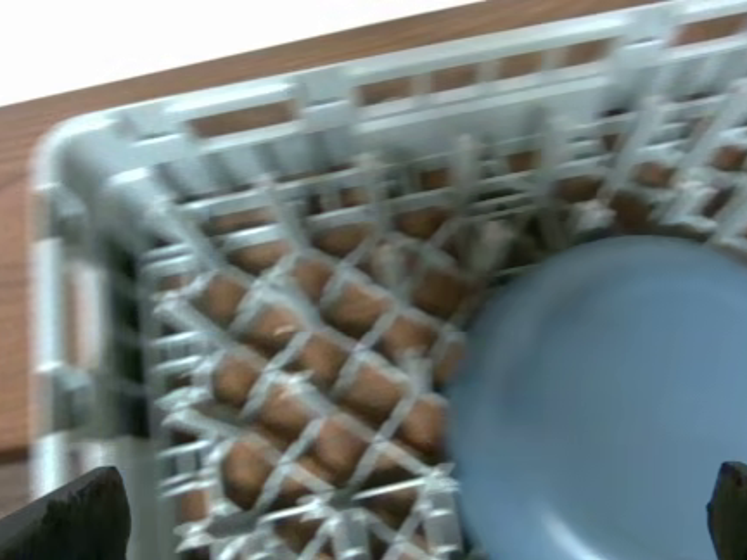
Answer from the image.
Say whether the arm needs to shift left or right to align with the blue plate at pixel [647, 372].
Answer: right
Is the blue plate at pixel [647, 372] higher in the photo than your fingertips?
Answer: yes
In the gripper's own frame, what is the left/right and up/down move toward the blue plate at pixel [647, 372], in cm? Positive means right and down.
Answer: (9.5, 5.4)
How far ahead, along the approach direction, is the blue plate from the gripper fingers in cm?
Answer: 13.7
